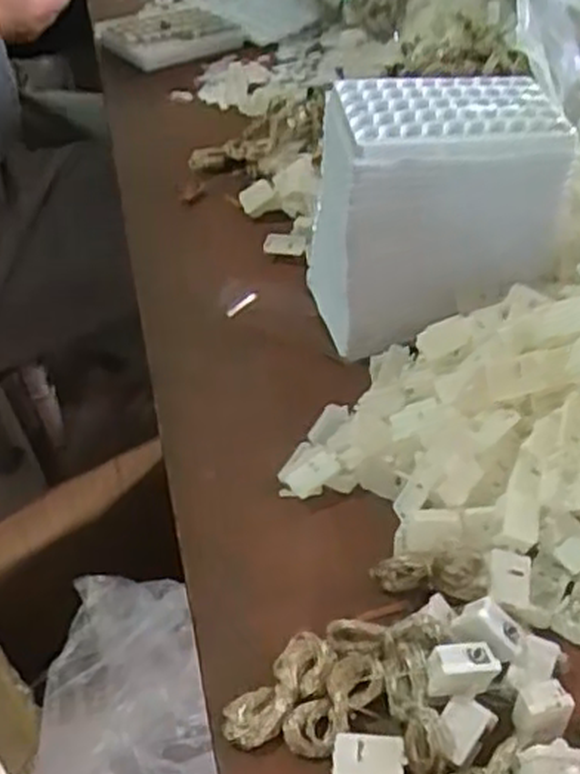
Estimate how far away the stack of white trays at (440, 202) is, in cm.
50.6
